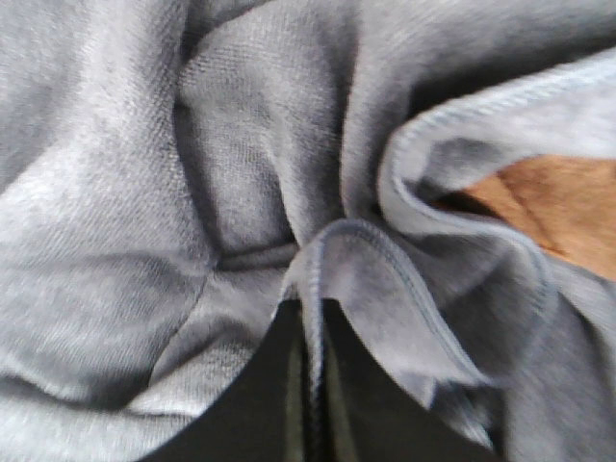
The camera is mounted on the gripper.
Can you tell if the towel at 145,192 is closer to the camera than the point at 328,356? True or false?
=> False.
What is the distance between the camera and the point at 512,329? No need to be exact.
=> 15 cm.
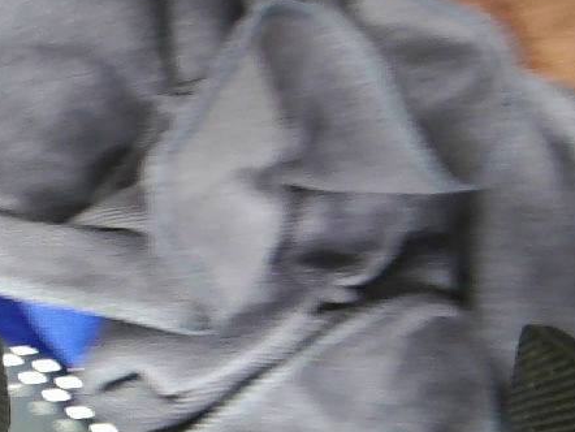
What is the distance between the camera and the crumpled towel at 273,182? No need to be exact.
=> 20 cm.
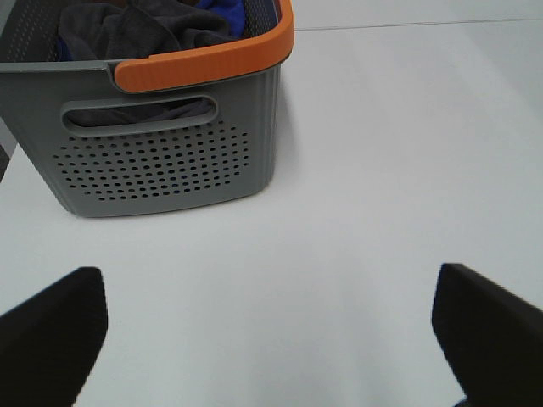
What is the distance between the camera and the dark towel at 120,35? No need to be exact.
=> 45 cm.
